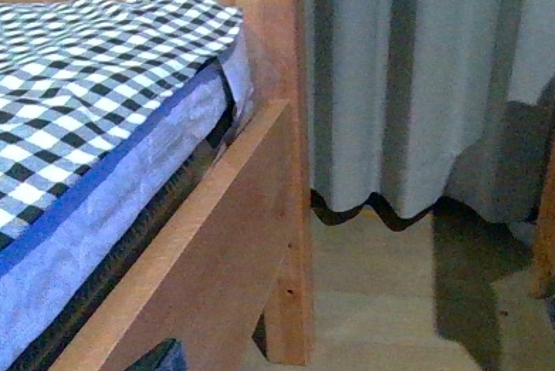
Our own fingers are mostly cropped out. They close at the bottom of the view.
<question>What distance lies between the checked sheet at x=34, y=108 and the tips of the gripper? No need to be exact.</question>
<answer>11 inches</answer>
